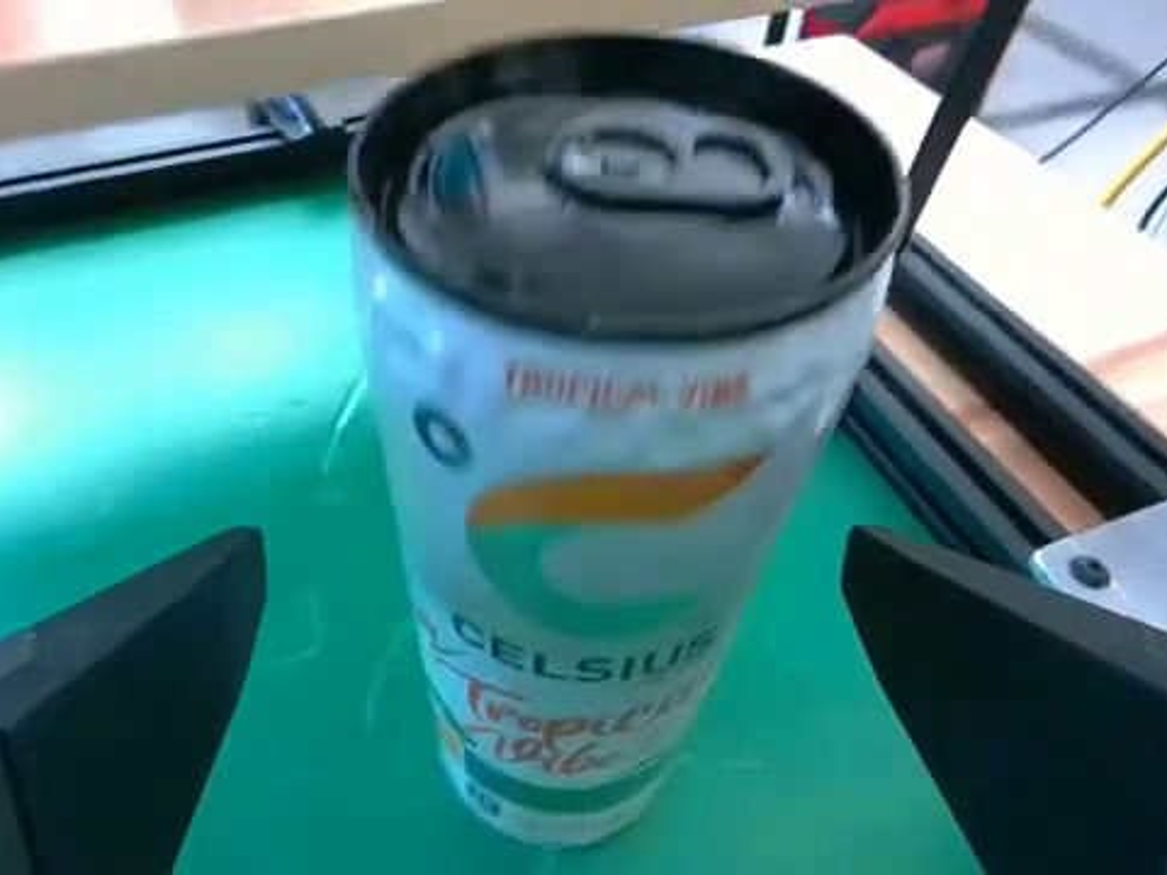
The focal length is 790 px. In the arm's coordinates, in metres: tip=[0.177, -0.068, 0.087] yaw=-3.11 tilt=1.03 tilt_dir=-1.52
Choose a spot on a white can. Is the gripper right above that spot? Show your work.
White can: at (623, 438)
Where the gripper would land: (579, 570)
Gap right in the image ≈ 0.002 m
Gap up in the image ≈ -0.006 m (as if seen from straight overhead; perspective puts the point's pixel above the landing spot)
Image right, in the arm's axes = (cos(yaw), sin(yaw)) = (cos(-3.11), sin(-3.11)) = (-1.000, -0.032)
Image up, in the arm's axes = (-sin(yaw), cos(yaw)) = (0.032, -1.000)
Move = gap right × image right + gap up × image up = 0.002 × (-1.000, -0.032) + (-0.006) × (0.032, -1.000) = (-0.002, 0.006) m
Target = tip + move = (0.177, -0.068) + (-0.002, 0.006) = (0.175, -0.062) m
Distance to move = √((-0.002)² + 0.006²) = 0.006 m
Lined up (within 0.02 m)? 0.006 < 0.02, so yes
